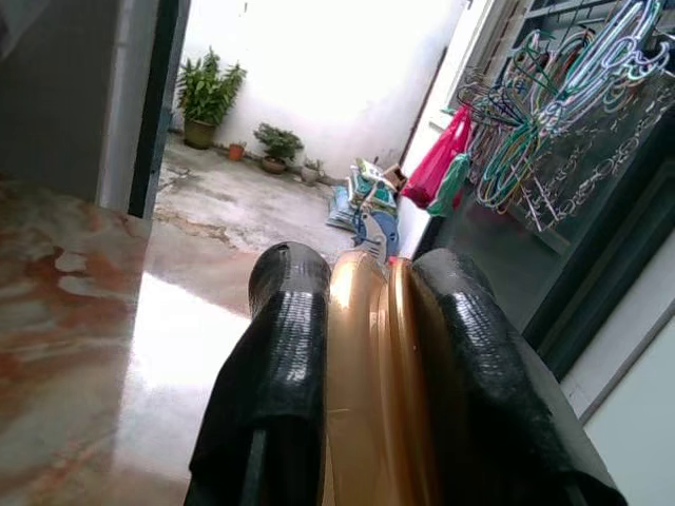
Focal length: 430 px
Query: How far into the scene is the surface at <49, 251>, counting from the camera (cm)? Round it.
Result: The distance from the camera to the surface at <49, 251> is 39 centimeters.
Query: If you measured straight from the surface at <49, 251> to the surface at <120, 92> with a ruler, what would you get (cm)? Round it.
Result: Straight-line distance, the surface at <49, 251> to the surface at <120, 92>: 29 centimeters.
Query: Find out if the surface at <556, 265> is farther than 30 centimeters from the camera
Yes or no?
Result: Yes
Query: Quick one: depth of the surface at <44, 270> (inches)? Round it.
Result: The camera sees the surface at <44, 270> at a depth of 14 inches.
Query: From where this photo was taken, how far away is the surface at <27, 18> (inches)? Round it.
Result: From the viewpoint of this photo, the surface at <27, 18> is 19 inches away.
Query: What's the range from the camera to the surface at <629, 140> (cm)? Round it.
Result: The surface at <629, 140> is at a depth of 71 centimeters.
